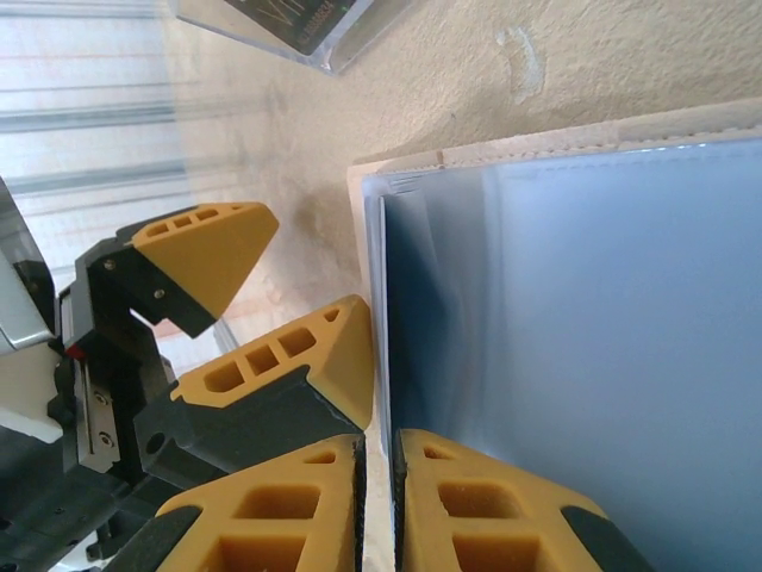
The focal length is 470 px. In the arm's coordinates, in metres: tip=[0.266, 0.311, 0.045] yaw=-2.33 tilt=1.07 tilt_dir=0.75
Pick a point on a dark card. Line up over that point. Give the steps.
Dark card: pixel (303, 23)
Spot straight below the gripper: (491, 408)
Error right in the image ≈ -0.074 m
Error up in the image ≈ 0.083 m
Image right, in the arm's axes = (cos(yaw), sin(yaw)) = (cos(-2.33), sin(-2.33)) = (-0.688, -0.725)
Image up, in the arm's axes = (-sin(yaw), cos(yaw)) = (0.725, -0.688)
Move = error right · image right + error up · image up = -0.074 · (-0.688, -0.725) + 0.083 · (0.725, -0.688) = (0.111, -0.003) m
New position = tip + move = (0.266, 0.311) + (0.111, -0.003) = (0.377, 0.308) m
Distance to move = √(0.111² + (-0.003)²) = 0.111 m
Lined up before moving (within 0.02 m)? 0.111 ≥ 0.02, so no
